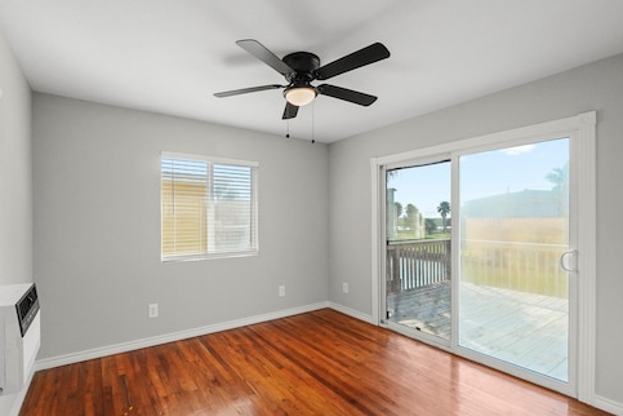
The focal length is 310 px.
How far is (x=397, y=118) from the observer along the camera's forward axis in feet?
11.8

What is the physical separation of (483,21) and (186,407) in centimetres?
306

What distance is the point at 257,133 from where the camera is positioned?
152 inches

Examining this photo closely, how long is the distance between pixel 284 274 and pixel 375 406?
2110mm

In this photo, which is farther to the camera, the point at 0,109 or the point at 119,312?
the point at 119,312

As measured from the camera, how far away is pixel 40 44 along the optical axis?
1819 mm

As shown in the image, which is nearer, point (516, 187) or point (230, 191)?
point (516, 187)

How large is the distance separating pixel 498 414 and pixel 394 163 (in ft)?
8.28

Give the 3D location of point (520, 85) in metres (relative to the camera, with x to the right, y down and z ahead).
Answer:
(1.68, -0.99, 2.81)

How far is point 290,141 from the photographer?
420 cm

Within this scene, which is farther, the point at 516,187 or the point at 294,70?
the point at 516,187

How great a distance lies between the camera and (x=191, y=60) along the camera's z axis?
2.12m

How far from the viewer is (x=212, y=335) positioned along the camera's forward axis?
3.30 m

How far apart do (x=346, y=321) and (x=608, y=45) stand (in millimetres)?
3335

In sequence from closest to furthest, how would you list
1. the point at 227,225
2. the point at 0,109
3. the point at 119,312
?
the point at 0,109 → the point at 119,312 → the point at 227,225

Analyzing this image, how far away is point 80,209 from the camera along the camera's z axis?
260cm

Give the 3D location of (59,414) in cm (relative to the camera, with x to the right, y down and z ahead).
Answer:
(-171, 139, 185)

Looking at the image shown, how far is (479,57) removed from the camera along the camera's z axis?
2.33 meters

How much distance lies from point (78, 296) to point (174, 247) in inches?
38.2

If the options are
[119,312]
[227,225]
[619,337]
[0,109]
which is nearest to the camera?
[0,109]

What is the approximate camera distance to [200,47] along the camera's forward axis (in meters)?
1.97

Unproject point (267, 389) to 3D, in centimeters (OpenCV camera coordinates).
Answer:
(-35, 140, 231)

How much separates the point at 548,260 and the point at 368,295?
1.87 m
